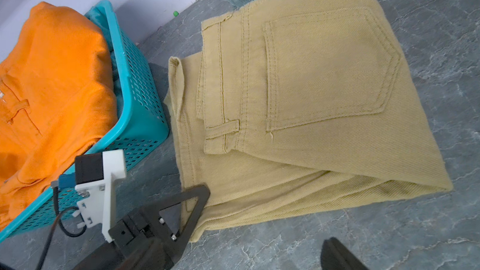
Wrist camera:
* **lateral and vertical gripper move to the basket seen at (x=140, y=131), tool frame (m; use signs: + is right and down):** (-0.132, 0.022)
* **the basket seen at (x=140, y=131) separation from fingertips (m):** 0.225
